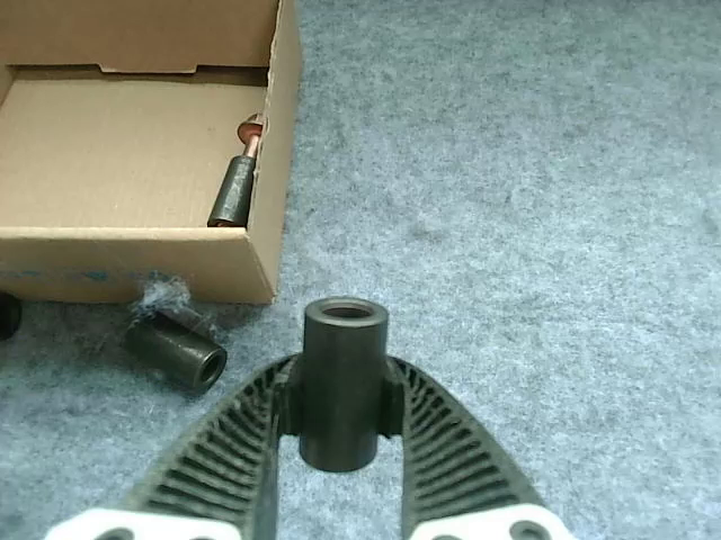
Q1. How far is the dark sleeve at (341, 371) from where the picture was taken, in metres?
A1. ~0.105m

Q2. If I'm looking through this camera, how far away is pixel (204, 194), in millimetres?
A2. ~234mm

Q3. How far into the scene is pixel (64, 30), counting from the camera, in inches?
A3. ~9.9in

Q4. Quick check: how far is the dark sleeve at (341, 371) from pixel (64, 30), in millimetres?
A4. ~250mm

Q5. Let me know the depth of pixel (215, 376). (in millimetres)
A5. ~192mm

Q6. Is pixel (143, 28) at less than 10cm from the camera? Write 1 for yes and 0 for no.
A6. 0

